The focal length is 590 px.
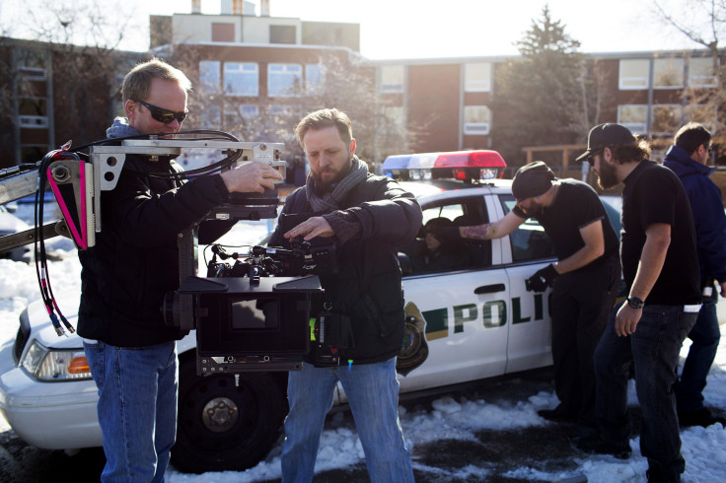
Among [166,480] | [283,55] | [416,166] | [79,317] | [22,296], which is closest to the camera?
[79,317]

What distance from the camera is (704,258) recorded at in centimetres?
396

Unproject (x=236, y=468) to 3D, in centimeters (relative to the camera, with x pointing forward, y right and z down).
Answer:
(346, -74, 133)

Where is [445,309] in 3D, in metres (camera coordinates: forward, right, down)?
(3.94, 0.55, 0.45)

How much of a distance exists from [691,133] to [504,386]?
2377mm

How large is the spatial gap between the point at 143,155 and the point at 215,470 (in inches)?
81.5

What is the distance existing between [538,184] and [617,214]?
1.31 meters

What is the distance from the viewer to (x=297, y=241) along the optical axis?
2133mm

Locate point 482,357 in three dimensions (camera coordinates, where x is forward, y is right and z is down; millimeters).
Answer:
(4129, 834, 807)

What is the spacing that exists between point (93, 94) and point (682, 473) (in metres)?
38.7

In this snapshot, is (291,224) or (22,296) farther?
(22,296)

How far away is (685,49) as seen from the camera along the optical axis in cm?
2898

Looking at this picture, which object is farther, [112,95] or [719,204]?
[112,95]

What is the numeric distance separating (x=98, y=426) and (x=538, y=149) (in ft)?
81.5

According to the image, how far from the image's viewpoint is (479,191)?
4402 mm

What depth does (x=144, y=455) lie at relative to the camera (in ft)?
7.12

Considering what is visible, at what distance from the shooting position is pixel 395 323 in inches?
97.5

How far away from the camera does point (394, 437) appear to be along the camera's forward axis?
2457 millimetres

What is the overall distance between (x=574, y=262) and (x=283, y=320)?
2544 millimetres

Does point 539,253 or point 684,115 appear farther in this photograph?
point 684,115

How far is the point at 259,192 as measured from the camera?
202 centimetres

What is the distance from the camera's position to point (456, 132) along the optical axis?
1663 inches

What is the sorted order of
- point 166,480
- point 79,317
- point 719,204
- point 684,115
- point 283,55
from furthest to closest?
point 283,55 > point 684,115 > point 719,204 > point 166,480 > point 79,317
